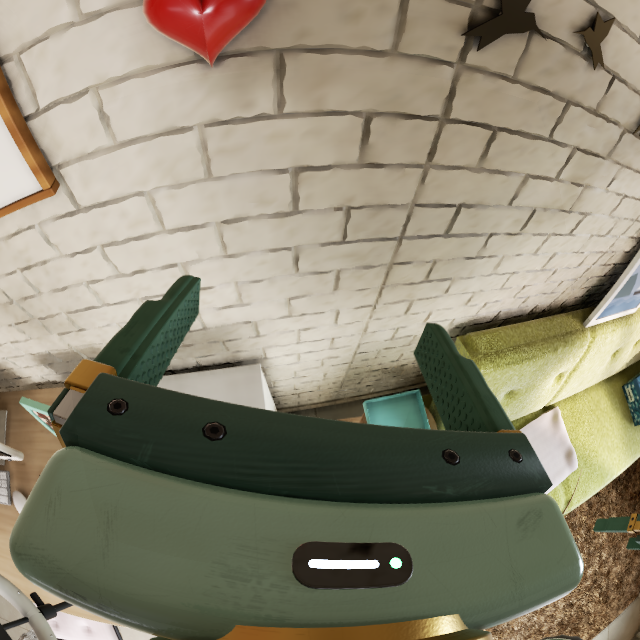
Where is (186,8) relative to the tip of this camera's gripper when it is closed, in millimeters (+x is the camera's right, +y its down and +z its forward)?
(-93, -223, -15)

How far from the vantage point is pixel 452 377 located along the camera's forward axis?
0.122 meters

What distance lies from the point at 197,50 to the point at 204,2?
4.5cm

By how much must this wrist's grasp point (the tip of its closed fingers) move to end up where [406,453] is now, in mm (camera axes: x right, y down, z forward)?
(21, 29, -91)

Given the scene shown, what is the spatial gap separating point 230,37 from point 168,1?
6.2 centimetres

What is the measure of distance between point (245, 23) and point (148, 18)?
0.079 meters

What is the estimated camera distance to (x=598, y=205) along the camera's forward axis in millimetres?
461

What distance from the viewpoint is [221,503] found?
0.043 meters

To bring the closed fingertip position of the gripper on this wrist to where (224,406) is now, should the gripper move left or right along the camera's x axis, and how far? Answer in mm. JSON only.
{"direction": "left", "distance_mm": 17}

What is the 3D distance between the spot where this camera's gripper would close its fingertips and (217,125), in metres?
0.245

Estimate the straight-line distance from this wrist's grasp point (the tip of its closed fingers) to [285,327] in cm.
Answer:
54.7

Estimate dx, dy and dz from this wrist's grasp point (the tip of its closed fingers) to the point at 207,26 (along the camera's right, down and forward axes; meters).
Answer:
(-0.080, -0.216, 0.004)

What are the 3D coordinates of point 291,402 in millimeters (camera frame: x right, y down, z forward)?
(-123, 357, 1354)

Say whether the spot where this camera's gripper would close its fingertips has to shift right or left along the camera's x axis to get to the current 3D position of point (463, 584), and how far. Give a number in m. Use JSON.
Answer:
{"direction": "right", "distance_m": 0.026}

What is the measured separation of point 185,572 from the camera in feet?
0.104

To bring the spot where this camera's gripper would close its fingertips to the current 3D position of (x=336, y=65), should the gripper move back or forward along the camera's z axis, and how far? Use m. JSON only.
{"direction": "forward", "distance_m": 0.079}

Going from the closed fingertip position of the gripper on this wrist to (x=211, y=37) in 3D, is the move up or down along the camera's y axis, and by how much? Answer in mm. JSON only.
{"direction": "up", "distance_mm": 214}

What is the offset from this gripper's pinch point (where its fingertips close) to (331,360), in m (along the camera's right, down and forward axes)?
(0.037, 0.121, 0.791)

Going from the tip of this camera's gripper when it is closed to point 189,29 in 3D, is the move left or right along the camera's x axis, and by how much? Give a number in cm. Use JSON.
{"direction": "left", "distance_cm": 9.4}

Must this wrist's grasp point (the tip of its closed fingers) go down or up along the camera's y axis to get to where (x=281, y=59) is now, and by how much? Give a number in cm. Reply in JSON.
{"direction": "up", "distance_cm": 23.3}
